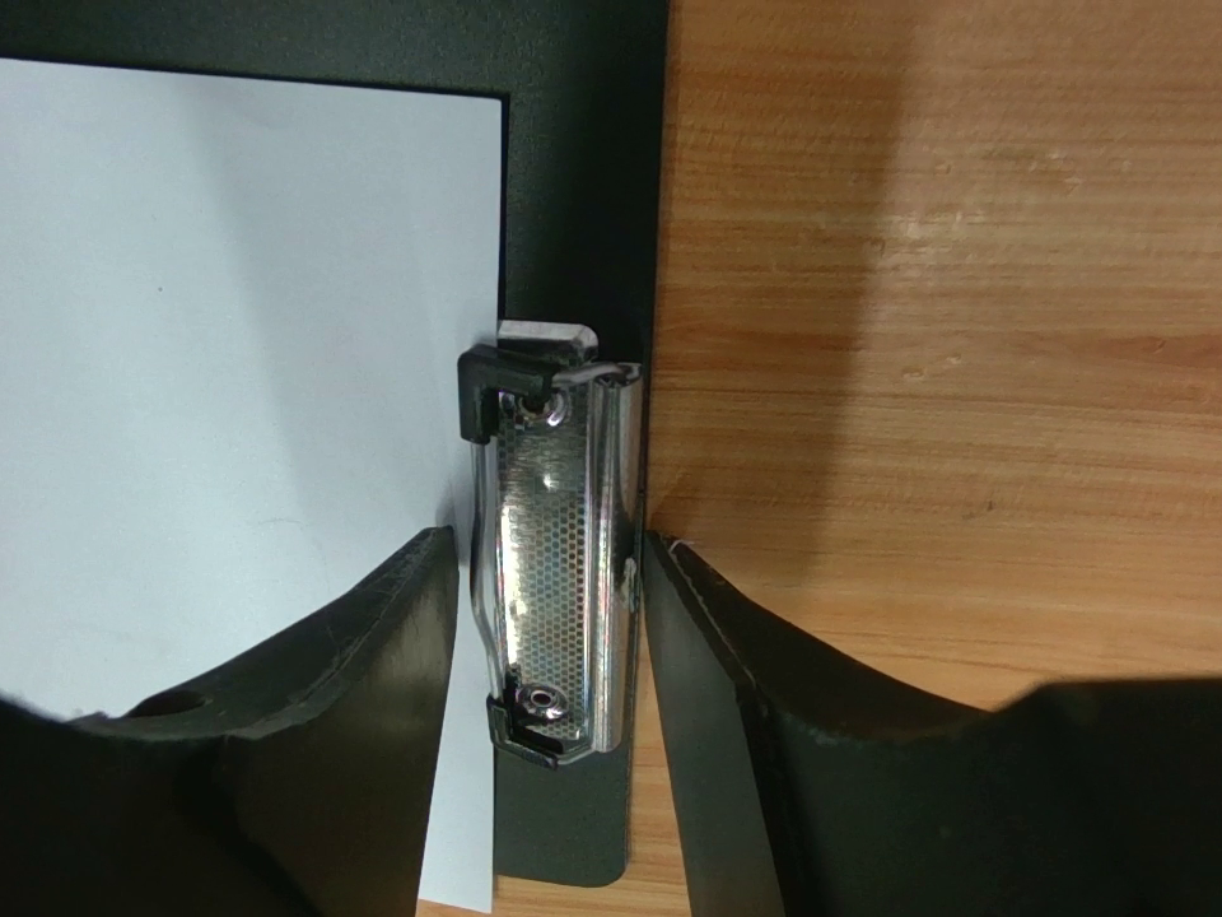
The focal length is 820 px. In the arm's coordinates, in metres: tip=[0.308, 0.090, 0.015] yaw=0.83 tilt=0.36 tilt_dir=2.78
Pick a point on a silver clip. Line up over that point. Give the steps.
Silver clip: at (558, 554)
Spot straight below the gripper: (554, 550)
Offset right in the picture ≈ 0.002 m
Offset up in the picture ≈ 0.003 m
Picture right, in the arm's axes = (cos(yaw), sin(yaw)) = (cos(0.83), sin(0.83)) = (0.675, 0.738)
Picture up, in the arm's axes = (-sin(yaw), cos(yaw)) = (-0.738, 0.675)
Move = offset right × picture right + offset up × picture up = 0.002 × (0.675, 0.738) + 0.003 × (-0.738, 0.675) = (-0.001, 0.004) m
Goal = tip + move = (0.308, 0.090) + (-0.001, 0.004) = (0.307, 0.094) m
Length of the move = √((-0.001)² + 0.004²) = 0.004 m
Already lined up (within 0.02 m)? 0.004 < 0.02, so yes
